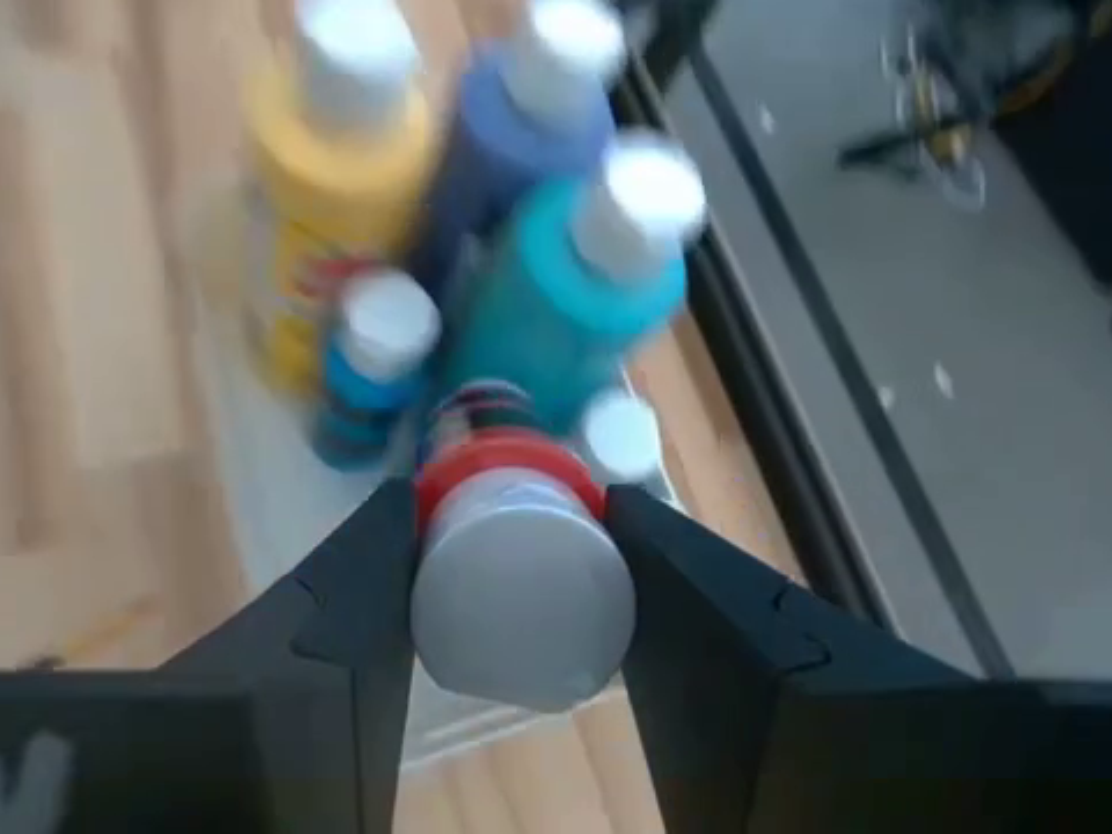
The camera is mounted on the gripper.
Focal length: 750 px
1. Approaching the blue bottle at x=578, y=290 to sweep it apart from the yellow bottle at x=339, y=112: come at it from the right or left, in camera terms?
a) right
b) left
b
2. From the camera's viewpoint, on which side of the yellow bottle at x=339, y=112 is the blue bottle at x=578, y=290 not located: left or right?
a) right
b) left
b
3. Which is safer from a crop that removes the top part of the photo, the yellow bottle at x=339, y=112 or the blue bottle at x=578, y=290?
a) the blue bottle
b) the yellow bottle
a
